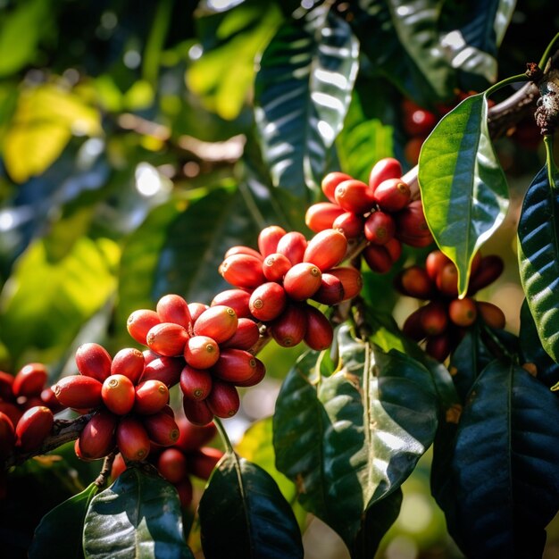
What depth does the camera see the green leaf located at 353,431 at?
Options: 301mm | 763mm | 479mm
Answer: 301mm
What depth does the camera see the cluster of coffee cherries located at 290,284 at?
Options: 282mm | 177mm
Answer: 282mm
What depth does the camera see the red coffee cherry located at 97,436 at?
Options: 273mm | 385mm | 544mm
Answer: 273mm
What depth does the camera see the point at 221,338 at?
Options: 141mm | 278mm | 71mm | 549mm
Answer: 278mm
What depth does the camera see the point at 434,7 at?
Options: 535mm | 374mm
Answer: 374mm
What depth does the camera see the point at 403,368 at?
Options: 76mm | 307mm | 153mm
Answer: 307mm
